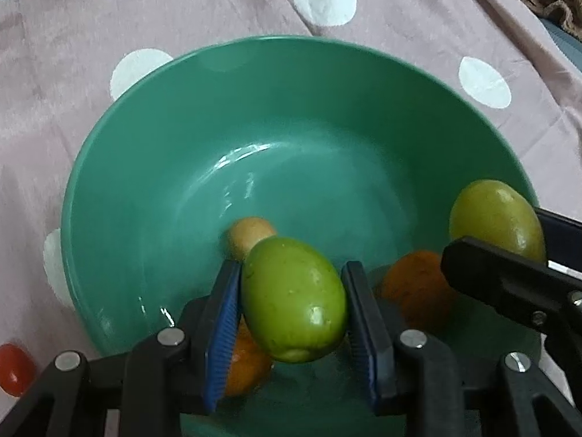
[request] Asked to hand over the right-hand one of the two as seen in the picture, which would you give, the yellow-green fruit at (496, 219) or the green fruit at (294, 305)?
[reply] the yellow-green fruit
[request] Suppose you stand behind the camera facing the same way. Which shoulder, right or left, is the yellow-green fruit at (496, 219) farther from?
[reply] left
[request] Compared with the green fruit at (294, 305), does the yellow-green fruit at (496, 219) have more room between it and the photo's top edge?
[reply] no
